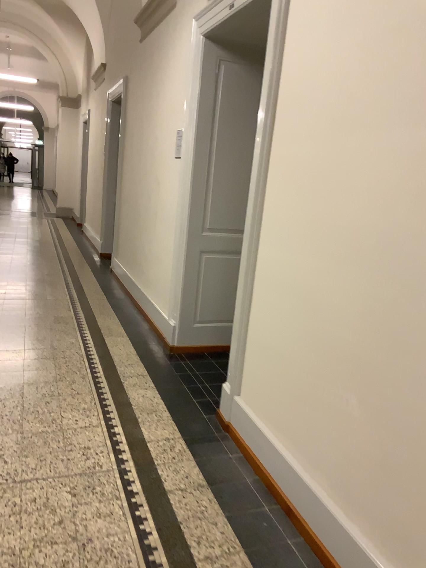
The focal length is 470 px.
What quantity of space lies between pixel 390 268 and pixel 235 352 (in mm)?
1267

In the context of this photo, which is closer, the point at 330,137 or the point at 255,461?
the point at 330,137

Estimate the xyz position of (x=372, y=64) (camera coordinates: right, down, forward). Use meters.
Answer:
(0.57, -0.75, 1.66)

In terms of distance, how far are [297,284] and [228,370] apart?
85 centimetres

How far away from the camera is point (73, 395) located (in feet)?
9.45

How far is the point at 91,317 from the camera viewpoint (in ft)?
14.5

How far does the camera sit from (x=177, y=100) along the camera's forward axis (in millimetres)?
4023

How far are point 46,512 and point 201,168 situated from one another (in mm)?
2438

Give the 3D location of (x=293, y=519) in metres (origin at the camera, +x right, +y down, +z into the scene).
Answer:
(0.34, 1.02, 1.99)

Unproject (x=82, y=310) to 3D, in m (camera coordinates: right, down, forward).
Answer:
(-1.28, 0.32, 4.62)

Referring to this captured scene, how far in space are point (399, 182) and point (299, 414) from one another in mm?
1084

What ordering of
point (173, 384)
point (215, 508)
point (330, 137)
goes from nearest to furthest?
1. point (330, 137)
2. point (215, 508)
3. point (173, 384)

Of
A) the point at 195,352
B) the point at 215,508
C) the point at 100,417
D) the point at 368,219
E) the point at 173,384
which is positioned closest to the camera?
the point at 368,219

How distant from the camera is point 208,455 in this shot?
241cm

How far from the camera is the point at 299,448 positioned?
2.06 meters

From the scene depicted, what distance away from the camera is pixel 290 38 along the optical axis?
2182mm

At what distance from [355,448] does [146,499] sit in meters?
0.92

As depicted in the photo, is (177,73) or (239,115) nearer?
(239,115)

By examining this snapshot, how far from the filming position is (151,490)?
6.84 ft

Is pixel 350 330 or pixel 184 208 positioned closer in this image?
pixel 350 330

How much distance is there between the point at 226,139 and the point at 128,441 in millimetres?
2218

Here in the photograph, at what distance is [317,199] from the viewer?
6.49 ft

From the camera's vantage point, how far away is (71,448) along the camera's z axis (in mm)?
2326
